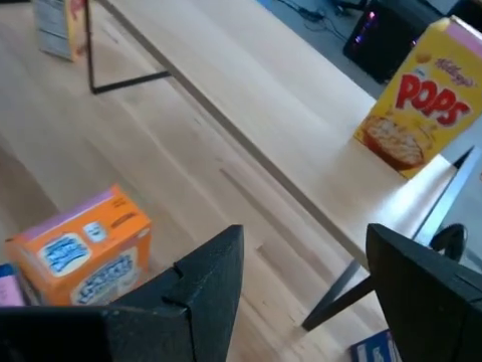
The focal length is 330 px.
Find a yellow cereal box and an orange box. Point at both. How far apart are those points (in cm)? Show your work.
Yellow cereal box: pixel (456, 73), depth ≈ 25.0 cm
Orange box: pixel (78, 255), depth ≈ 19.2 cm
Gap in the image plane ≈ 28.6 cm
Depth gap = 25.0 - 19.2 = 5.8 cm
Total distance = sqrt(gap in the image plane^2 + depth gap^2) = sqrt(28.6^2 + 5.8^2) = 29.2 cm
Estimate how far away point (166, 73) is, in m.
0.513
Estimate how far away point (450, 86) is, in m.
0.256
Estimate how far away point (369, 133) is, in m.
0.319
